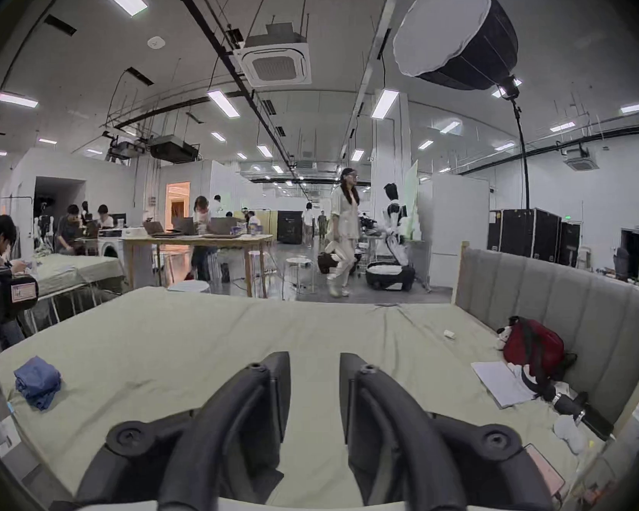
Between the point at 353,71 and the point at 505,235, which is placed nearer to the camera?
the point at 505,235

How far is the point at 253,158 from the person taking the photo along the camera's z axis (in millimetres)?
7786

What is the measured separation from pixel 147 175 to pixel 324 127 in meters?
6.413

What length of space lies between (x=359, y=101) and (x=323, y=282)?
448.8 cm

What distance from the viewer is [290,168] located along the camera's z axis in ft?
26.179

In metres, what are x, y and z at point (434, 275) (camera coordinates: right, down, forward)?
(1.706, 0.283, 2.940)

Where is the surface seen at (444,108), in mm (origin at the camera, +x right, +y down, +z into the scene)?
(3971, -4688, 5164)

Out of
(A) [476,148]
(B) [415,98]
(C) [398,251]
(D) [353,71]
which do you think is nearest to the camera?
(C) [398,251]

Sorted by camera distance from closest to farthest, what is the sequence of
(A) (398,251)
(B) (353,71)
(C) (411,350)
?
(C) (411,350) < (A) (398,251) < (B) (353,71)

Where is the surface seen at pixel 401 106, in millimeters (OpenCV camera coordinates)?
(2401, -4359, 5134)

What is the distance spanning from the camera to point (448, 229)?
281.3 centimetres

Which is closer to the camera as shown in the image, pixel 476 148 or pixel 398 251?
pixel 398 251

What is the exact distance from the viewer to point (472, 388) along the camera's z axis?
1.427ft

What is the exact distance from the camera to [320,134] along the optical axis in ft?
24.335

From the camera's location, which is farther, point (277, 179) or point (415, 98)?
point (277, 179)

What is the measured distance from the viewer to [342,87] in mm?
4959

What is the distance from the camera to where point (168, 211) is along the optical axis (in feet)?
21.025

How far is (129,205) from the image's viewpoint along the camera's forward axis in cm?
529.4

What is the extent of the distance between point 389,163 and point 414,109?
2.306 meters

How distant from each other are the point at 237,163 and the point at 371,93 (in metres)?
5.469

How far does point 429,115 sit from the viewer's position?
558.1 cm

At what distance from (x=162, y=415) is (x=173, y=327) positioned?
47.8 centimetres

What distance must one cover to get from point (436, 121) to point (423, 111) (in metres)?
0.598
